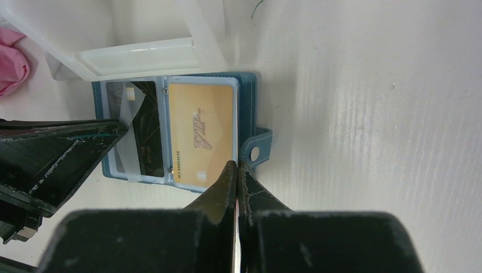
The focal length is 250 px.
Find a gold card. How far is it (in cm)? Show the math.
Pixel: (199, 102)
Edge pixels: (200, 85), (200, 186)
Apparent span = 186 - 85 = 101 px
True span ~ 8.5 cm
Depth = focal length * true span / apparent span = 250 * 8.5 / 101 = 21.0 cm
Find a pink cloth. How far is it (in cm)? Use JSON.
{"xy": [14, 65], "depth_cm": 24.8}
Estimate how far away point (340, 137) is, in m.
0.179
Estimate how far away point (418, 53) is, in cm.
15.3
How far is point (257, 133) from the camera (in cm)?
19.6
